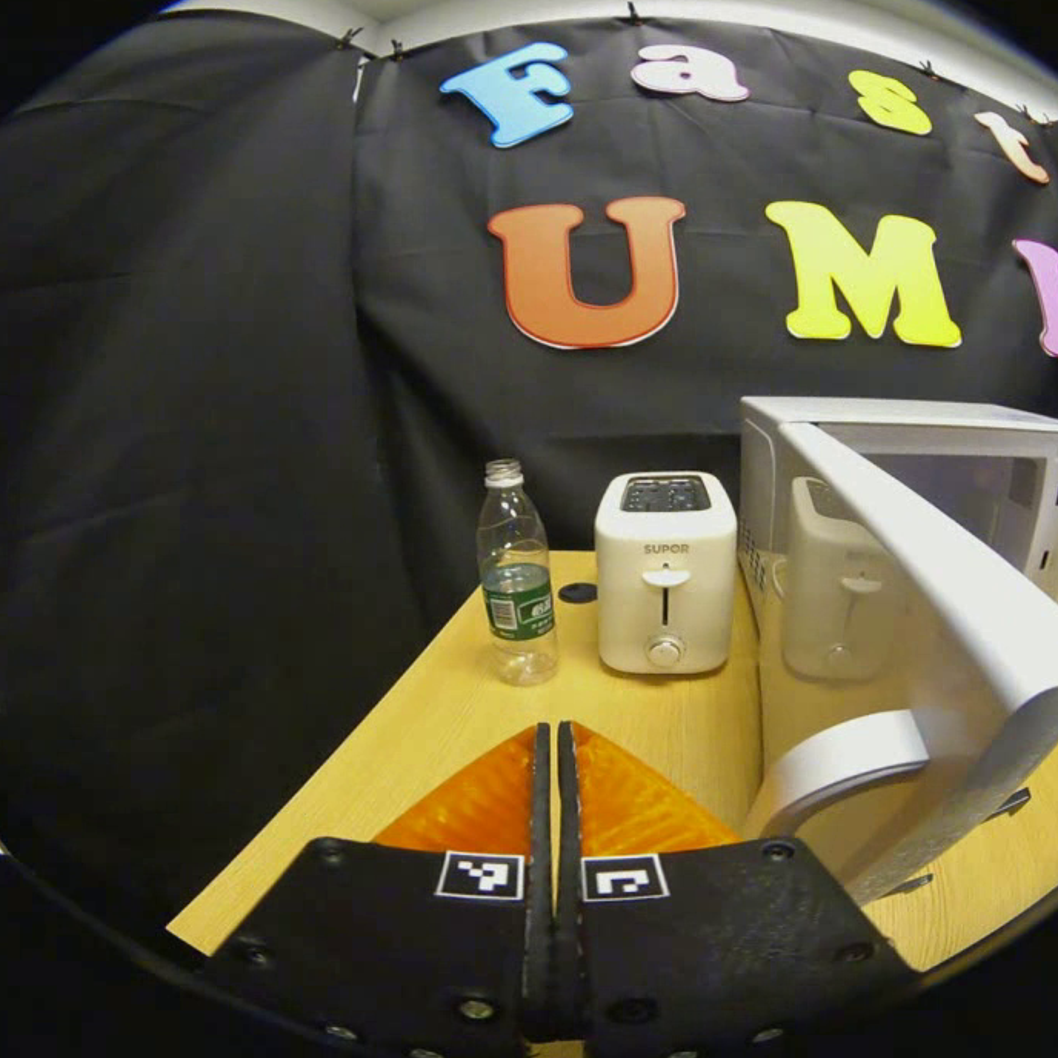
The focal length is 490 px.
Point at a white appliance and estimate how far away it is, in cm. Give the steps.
Pixel: (666, 519)
Edges: (597, 572), (735, 572)
Size in pixels = 735 - 597 = 138 px
Actual size ≈ 11.1 cm
Depth = focal length · actual size / size in pixels = 490 · 11.1 / 138 = 39.4 cm
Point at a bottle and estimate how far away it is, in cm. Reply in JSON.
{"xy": [515, 577], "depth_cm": 38.2}
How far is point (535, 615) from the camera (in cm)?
39.4
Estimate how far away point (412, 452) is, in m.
0.77
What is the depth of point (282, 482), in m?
0.61
